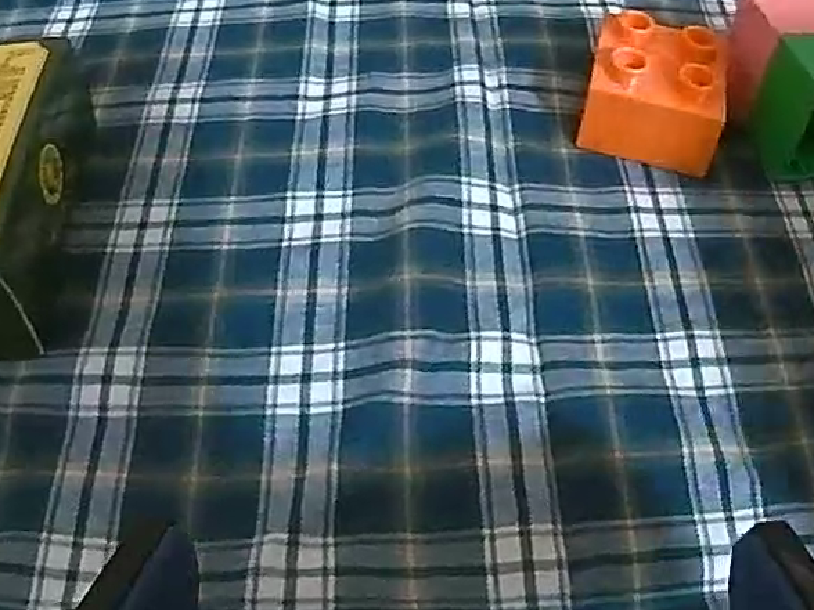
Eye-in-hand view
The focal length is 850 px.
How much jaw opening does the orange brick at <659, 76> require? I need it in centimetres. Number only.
3.1
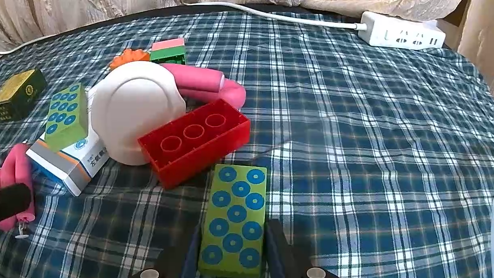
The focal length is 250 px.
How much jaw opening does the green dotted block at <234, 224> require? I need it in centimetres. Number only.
2.8
